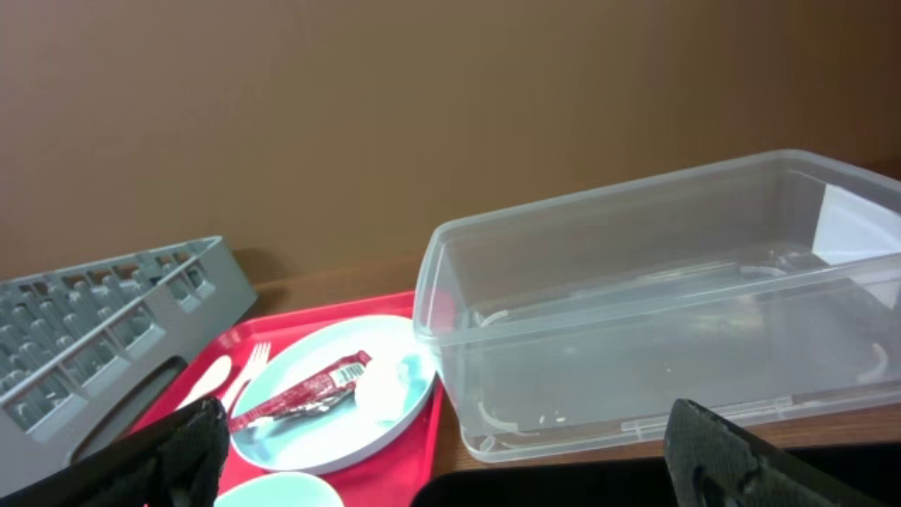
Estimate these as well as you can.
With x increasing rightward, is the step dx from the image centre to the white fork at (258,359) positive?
no
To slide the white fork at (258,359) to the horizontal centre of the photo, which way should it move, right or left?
right
